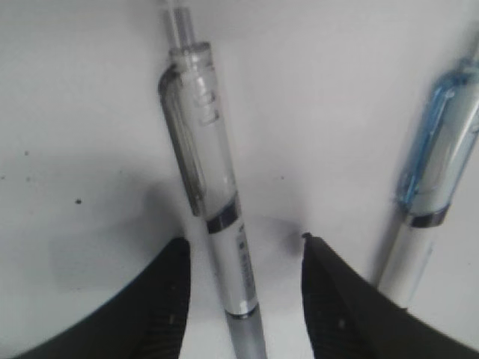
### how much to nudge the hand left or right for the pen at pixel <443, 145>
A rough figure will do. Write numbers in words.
right by six centimetres

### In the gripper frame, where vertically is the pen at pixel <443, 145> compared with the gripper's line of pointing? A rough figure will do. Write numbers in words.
up by four centimetres

